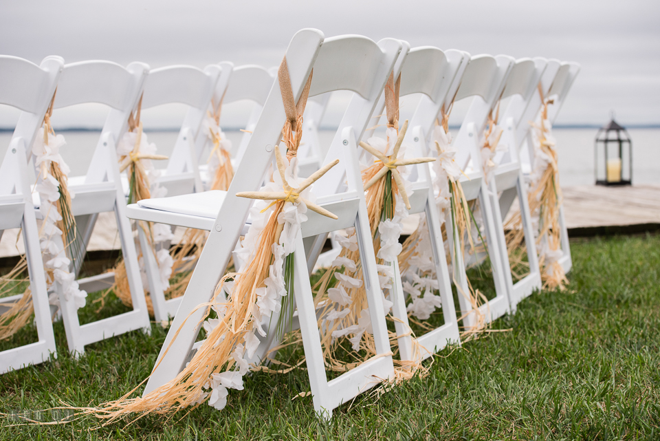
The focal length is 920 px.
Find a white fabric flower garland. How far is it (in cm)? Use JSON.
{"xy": [271, 281], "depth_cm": 177.2}
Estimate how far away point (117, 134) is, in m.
2.463
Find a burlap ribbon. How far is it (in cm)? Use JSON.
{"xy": [292, 109], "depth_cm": 172.7}
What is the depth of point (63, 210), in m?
2.273
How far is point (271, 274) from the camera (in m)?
1.764
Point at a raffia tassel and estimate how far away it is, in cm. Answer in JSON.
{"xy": [211, 347], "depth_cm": 182.3}
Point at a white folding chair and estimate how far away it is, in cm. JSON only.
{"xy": [338, 203], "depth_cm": 188.9}
